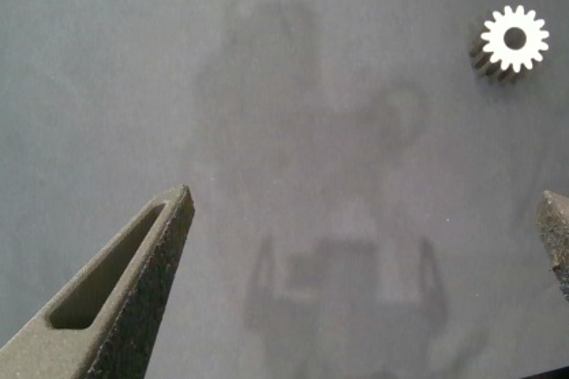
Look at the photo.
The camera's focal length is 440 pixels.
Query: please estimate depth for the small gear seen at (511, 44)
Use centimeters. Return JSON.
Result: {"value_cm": 29.3}
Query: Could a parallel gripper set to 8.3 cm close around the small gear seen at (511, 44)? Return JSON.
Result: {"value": true}
